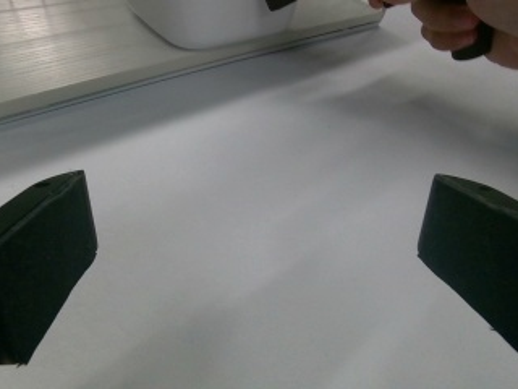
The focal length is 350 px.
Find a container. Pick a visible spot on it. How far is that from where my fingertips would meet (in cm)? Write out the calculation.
Where the fingertips would meet: at (264, 200), depth ≈ 11.2 cm
Container: at (214, 20), depth ≈ 25.2 cm
Ahead = object depth - fingertip depth = 25.2 - 11.2 = 14.0 cm
Right of the fingertips ≈ -2.3 cm
Down from the fingertips ≈ -12.7 cm
Distance = sqrt(ahead^2 + right^2 + down^2) = sqrt(14.0^2 + (-2.3)^2 + (-12.7)^2) = 19.0 cm
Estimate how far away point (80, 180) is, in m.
0.09
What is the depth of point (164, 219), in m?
0.17
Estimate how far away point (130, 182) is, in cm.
18.7
